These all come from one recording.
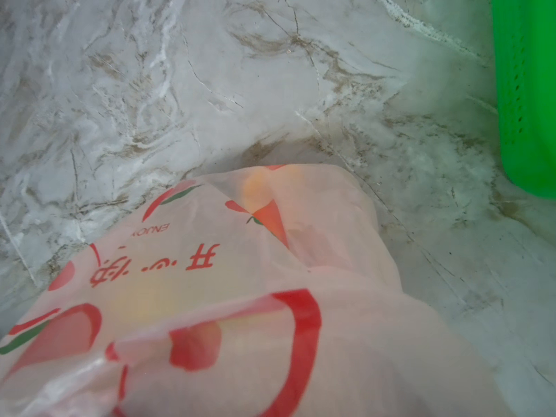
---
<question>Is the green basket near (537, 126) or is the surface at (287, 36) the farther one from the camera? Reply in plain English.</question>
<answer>I think the surface at (287, 36).</answer>
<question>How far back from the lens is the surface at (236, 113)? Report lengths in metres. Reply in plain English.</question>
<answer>Close to 0.268 m.</answer>
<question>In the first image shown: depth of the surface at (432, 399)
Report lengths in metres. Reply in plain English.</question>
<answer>It's about 0.059 m away.</answer>
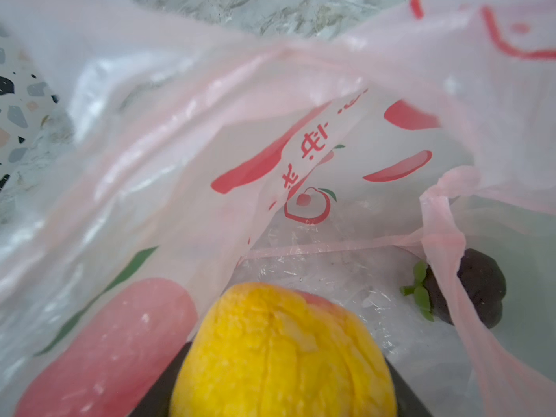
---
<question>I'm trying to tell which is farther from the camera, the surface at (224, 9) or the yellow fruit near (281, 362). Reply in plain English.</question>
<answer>The surface at (224, 9) is deeper.</answer>
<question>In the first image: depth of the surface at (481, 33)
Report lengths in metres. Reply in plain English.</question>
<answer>Close to 0.204 m.</answer>
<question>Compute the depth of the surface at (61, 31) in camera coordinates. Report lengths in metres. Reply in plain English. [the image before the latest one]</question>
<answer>Approximately 0.369 m.</answer>
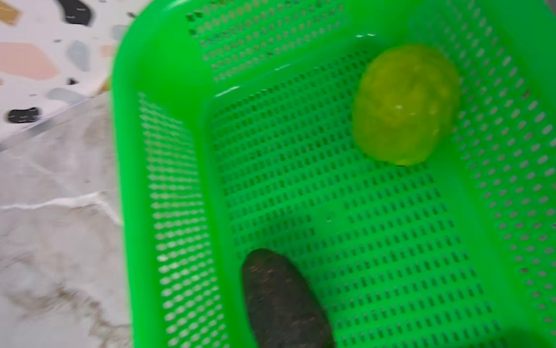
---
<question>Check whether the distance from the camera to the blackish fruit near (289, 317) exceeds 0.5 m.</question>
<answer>No.</answer>
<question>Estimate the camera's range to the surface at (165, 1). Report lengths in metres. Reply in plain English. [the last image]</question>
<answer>The camera is 0.260 m from the surface at (165, 1).</answer>
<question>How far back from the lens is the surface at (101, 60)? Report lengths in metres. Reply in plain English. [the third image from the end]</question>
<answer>Around 0.338 m.</answer>
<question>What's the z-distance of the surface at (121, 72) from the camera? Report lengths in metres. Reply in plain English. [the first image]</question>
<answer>It's about 0.324 m away.</answer>
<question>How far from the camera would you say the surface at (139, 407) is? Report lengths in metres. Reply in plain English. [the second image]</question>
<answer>Its depth is about 0.061 m.</answer>
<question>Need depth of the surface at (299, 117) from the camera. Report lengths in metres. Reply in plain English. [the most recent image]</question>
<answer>Approximately 0.305 m.</answer>
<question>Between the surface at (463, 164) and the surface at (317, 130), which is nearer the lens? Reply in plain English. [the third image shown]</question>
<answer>The surface at (463, 164), by the look of it.</answer>
